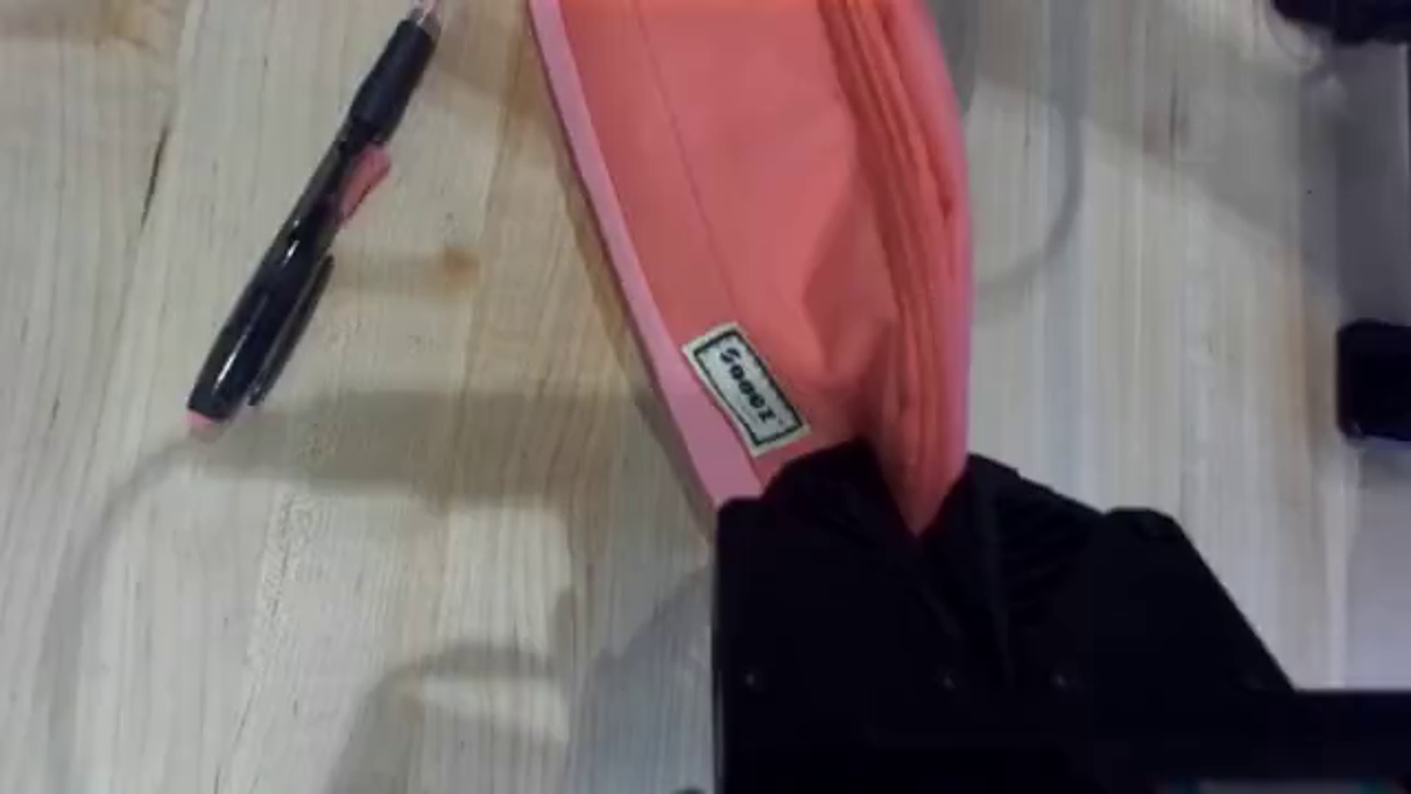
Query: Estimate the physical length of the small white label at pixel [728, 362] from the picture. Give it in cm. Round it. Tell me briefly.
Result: The longest measurement of the small white label at pixel [728, 362] is around 3 centimetres.
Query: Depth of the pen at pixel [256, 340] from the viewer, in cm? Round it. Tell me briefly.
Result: The estimated depth of the pen at pixel [256, 340] from the camera is 22 centimetres.
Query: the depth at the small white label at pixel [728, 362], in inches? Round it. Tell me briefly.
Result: The z-distance from the camera to the small white label at pixel [728, 362] is 8 inches.
